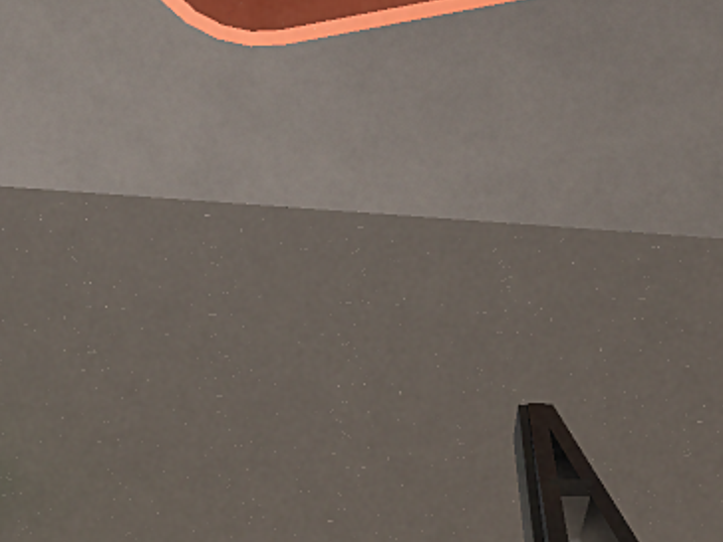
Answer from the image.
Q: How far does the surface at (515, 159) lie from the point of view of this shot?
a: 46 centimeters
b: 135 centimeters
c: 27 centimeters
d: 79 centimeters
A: a
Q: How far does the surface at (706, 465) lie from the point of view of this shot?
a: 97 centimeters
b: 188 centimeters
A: b
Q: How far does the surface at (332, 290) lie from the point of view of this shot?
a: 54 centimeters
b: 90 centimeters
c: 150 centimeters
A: c
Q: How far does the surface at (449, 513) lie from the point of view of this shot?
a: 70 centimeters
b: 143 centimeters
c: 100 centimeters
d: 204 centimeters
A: d
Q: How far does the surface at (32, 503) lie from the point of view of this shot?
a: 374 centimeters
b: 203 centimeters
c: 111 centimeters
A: b
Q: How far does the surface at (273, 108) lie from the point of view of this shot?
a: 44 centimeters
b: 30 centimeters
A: a
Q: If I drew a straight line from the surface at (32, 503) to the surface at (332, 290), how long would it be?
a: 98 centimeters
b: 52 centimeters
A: a
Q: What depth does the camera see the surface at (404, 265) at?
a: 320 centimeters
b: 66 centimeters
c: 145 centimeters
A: c
